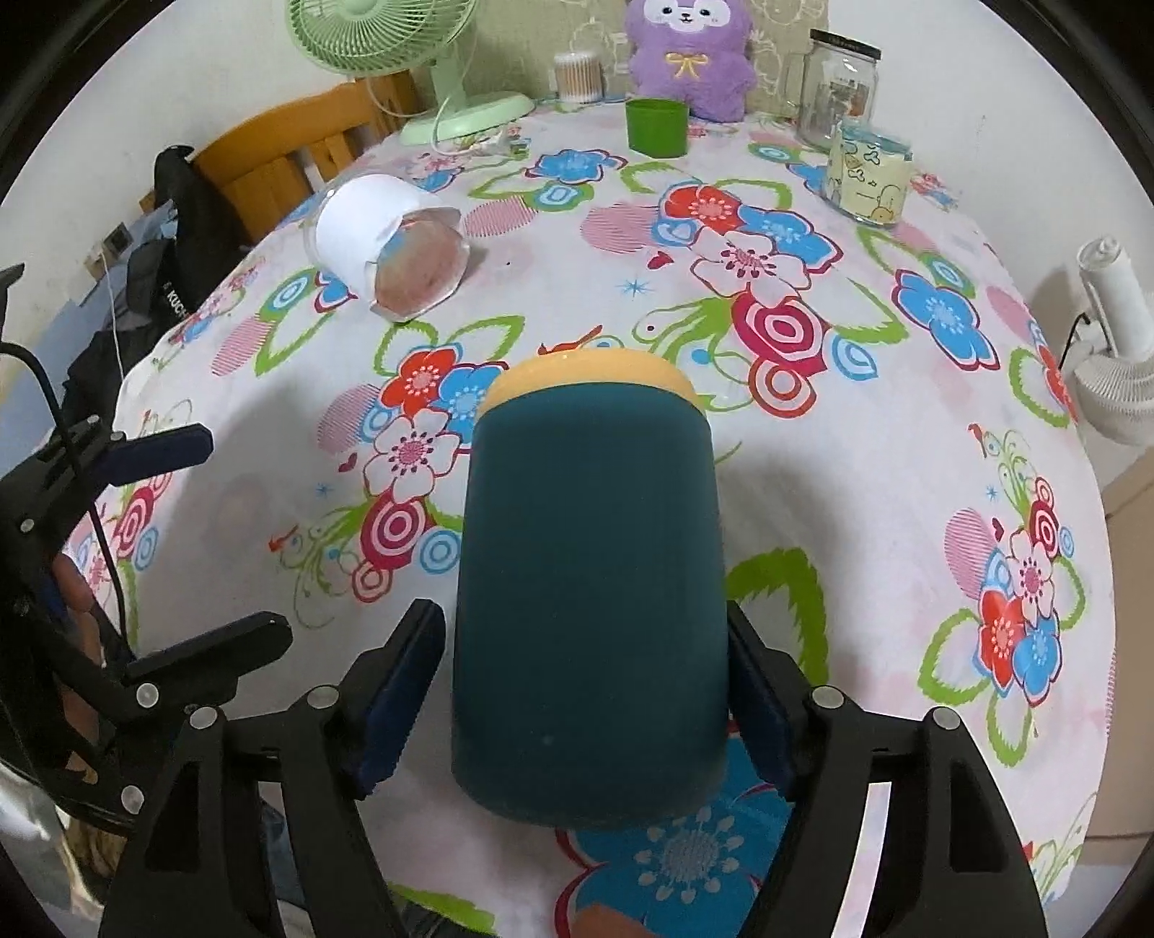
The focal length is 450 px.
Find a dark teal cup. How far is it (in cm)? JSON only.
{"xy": [591, 666], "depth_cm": 7.8}
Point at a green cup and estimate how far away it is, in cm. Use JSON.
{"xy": [658, 125], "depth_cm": 25.5}
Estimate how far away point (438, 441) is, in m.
0.170
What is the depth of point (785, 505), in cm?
14.2
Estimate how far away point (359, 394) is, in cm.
19.0
